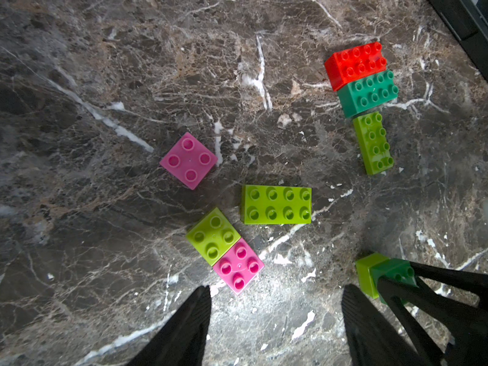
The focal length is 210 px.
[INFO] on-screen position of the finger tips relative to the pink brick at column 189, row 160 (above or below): below
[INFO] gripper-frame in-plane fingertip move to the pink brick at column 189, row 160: left 6.6 cm / up 2.6 cm
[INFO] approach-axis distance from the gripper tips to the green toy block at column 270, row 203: 9.0 cm
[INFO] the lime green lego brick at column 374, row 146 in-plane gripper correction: right 11.3 cm / up 1.3 cm
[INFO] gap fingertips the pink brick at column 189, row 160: 11.3 cm
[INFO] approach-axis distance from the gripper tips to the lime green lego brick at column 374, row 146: 15.7 cm
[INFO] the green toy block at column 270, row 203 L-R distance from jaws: left 0.2 cm
